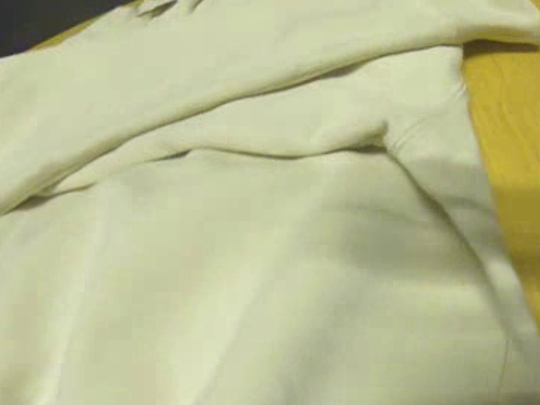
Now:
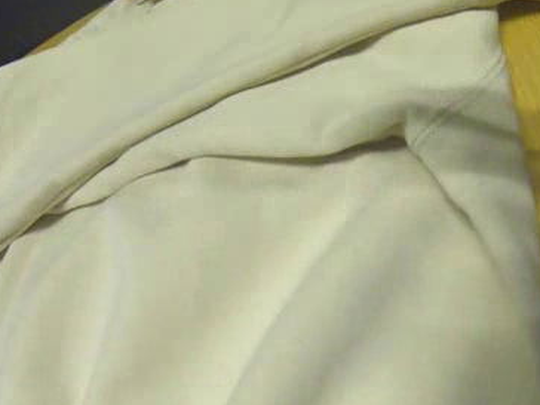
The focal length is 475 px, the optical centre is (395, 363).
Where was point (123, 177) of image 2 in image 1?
[119, 164]
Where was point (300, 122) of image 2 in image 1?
[293, 126]
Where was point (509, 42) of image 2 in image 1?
[470, 75]
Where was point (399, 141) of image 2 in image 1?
[380, 148]
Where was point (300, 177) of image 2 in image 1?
[290, 172]
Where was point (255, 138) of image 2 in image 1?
[251, 136]
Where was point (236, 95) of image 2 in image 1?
[233, 102]
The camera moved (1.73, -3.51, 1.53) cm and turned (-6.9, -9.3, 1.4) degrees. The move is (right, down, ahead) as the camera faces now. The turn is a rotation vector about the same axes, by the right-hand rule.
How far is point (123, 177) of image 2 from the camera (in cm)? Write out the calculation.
Match in image 1: (119, 164)
Lens distortion: too large to triangulate
Estimated depth ≈ 18.3 cm
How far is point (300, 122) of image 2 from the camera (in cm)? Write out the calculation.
Match in image 1: (293, 126)
Lens distortion: too large to triangulate
Estimated depth ≈ 16.1 cm
